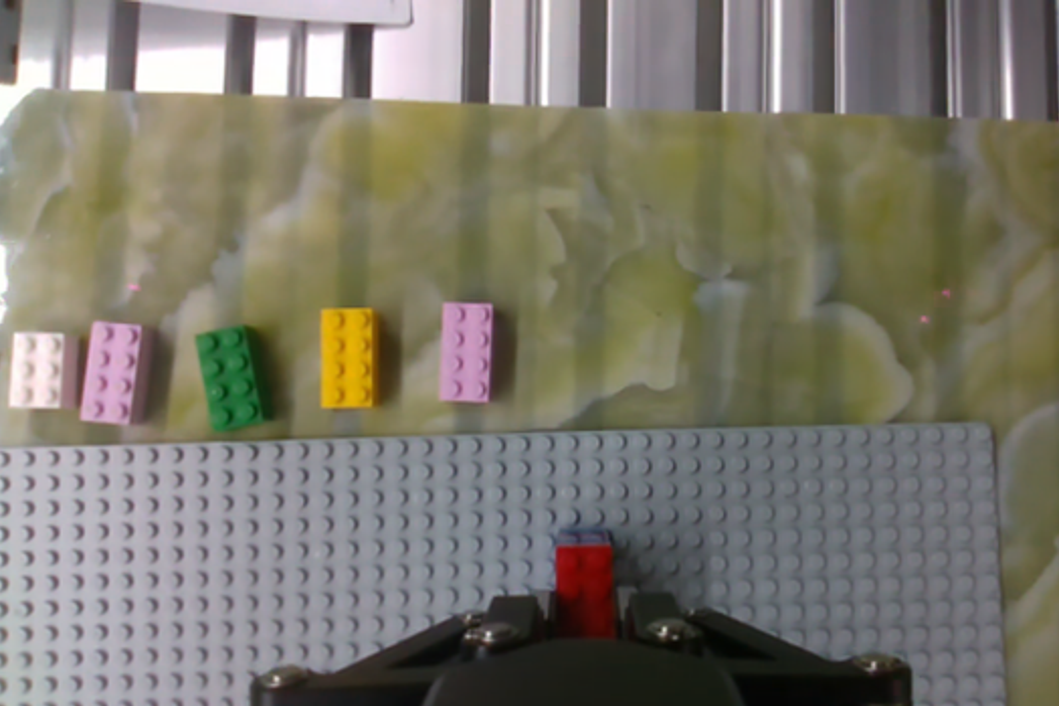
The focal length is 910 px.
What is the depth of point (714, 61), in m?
0.31
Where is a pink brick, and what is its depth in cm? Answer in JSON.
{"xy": [465, 316], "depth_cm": 29.3}
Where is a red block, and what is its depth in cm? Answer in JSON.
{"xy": [583, 563], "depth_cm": 22.8}
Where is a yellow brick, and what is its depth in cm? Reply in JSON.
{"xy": [348, 324], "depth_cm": 29.1}
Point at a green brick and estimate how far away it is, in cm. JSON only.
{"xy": [227, 344], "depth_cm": 28.9}
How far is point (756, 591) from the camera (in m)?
0.29
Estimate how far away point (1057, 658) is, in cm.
29.6
